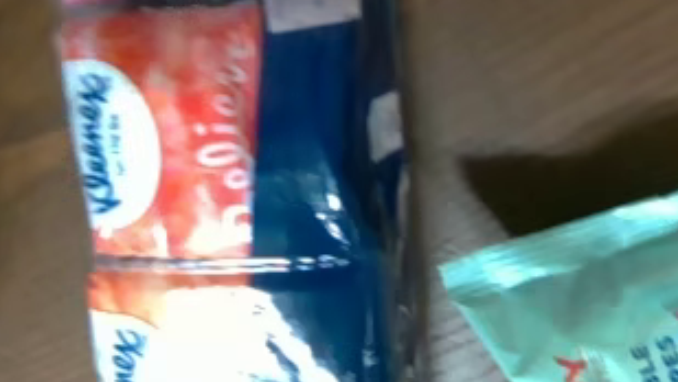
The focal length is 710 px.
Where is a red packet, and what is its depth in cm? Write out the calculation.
Location: (159, 62)
Opposite edges: (160, 10), (175, 257)
Apparent size = √((175 − 160)² + (257 − 10)²) = 247 px
Actual size ≈ 5.1 cm
Depth = focal length × actual size ÷ apparent size = 710 × 5.1 ÷ 247 = 14.7 cm
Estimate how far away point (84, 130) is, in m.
0.148
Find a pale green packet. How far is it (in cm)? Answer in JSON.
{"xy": [597, 301], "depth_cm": 16.4}
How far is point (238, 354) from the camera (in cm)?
15.2
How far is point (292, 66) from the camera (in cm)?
14.0
